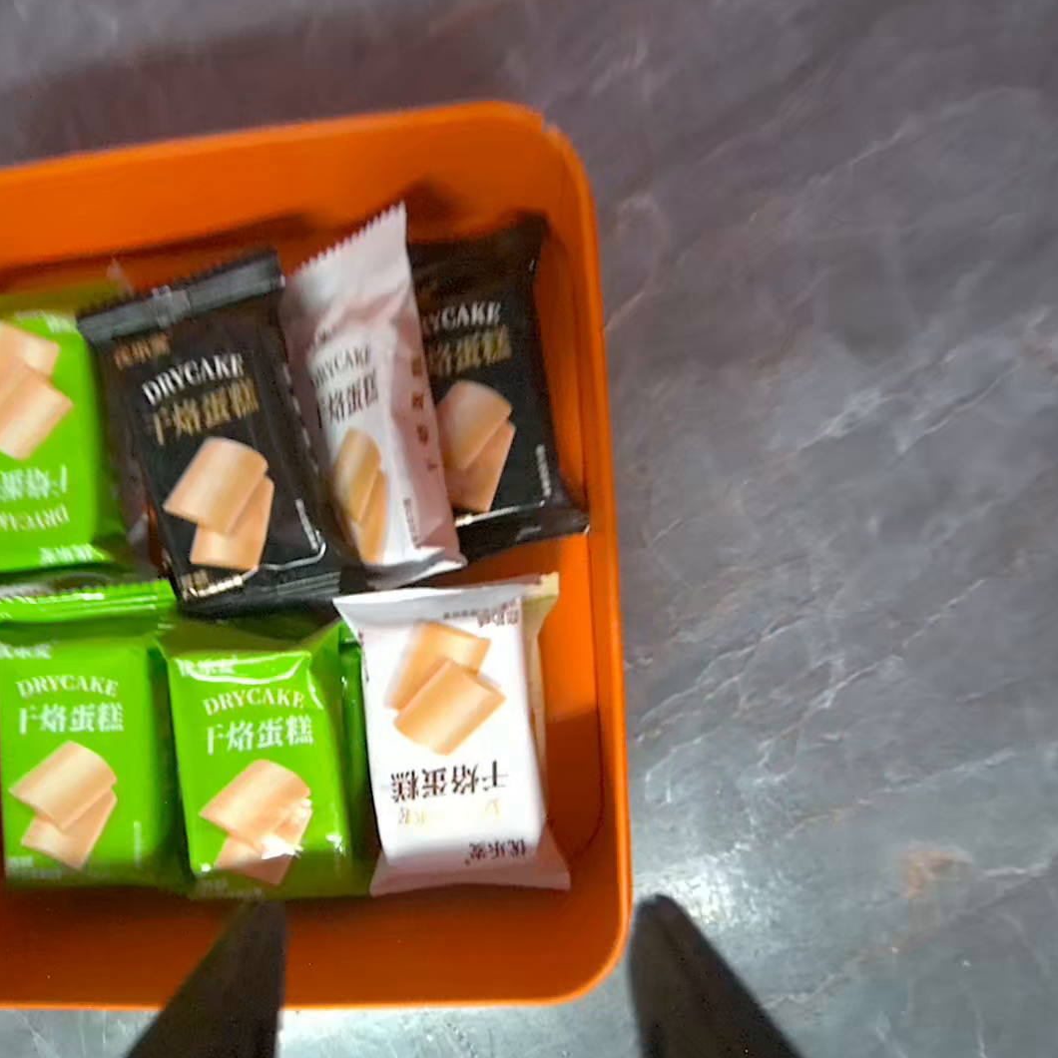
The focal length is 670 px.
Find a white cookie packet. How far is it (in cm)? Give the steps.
Pixel: (451, 649)
Endpoints: (446, 589), (457, 883)
Size in pixels = √((457 - 446)² + (883 - 589)²) = 294 px
Actual size ≈ 7.7 cm
Distance = focal length · actual size / size in pixels = 670 · 7.7 / 294 = 17.5 cm
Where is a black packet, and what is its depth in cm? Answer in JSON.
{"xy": [192, 353], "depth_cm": 17.3}
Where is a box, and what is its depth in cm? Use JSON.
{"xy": [178, 204], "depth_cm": 17.2}
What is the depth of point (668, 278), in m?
0.198
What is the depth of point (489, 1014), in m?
0.219
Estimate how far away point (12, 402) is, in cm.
18.1
